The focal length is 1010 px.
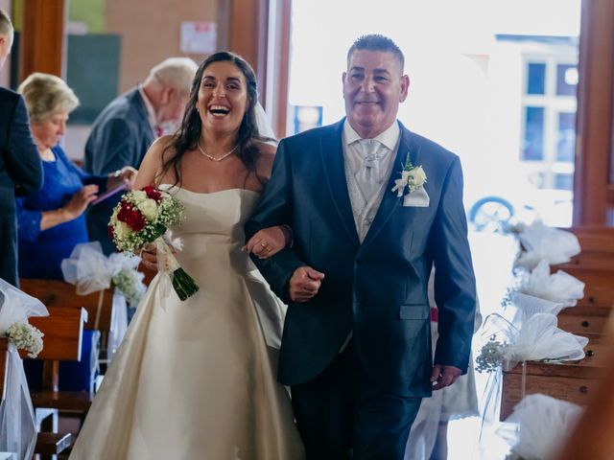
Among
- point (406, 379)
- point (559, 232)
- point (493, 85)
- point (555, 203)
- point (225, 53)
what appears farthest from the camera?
point (493, 85)

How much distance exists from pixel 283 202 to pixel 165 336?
0.76 meters

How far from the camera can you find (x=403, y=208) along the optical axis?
10.6 ft

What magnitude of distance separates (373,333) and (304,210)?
469mm

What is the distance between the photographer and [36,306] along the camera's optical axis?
12.7 feet

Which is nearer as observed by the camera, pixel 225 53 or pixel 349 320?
pixel 349 320

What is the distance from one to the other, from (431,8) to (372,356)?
5663 millimetres

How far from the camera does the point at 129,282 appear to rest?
5520mm

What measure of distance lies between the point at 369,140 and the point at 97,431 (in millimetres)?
1447

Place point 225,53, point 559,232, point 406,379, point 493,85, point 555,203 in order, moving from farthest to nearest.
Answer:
point 493,85, point 555,203, point 559,232, point 225,53, point 406,379

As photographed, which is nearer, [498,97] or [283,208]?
[283,208]

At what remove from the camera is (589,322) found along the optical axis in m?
4.80

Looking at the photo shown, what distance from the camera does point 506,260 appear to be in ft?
23.2

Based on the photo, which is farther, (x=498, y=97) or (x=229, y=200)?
(x=498, y=97)

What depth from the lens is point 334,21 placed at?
27.3ft

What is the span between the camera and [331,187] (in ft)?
10.8

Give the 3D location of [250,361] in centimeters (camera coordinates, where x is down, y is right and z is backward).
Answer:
(49, -21, -376)

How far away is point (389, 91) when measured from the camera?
3355 millimetres

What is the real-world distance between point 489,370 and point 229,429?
0.96 meters

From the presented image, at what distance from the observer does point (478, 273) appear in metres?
6.61

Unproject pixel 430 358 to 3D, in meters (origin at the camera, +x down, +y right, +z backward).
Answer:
(0.43, 0.41, -3.36)

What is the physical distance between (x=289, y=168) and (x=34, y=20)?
18.3 ft

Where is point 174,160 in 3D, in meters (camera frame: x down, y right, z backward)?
(-0.27, -0.51, -3.87)
